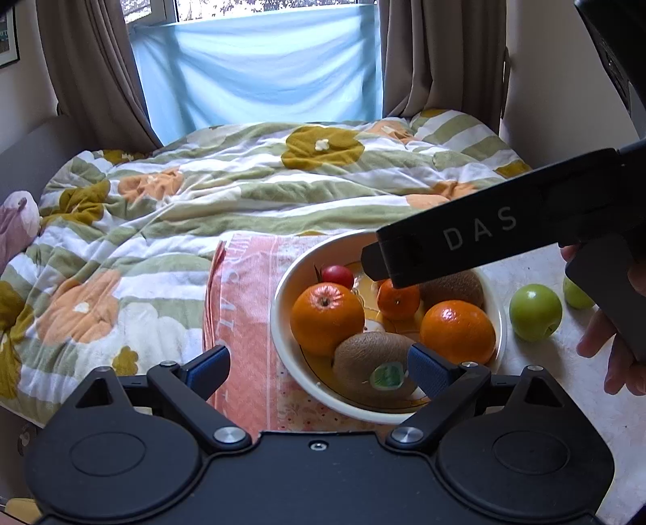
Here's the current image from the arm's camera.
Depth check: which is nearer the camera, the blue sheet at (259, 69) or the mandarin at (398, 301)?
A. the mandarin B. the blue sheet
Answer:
A
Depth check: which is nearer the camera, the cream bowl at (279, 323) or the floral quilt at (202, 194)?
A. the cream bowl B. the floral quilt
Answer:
A
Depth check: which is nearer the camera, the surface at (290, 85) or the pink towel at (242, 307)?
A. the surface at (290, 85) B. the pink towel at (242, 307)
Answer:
B
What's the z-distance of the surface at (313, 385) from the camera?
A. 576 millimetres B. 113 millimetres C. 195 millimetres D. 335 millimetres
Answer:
C
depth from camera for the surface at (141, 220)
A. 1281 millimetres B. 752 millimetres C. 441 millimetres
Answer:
B
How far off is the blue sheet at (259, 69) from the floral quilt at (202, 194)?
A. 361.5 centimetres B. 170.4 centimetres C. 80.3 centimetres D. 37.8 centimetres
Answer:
C
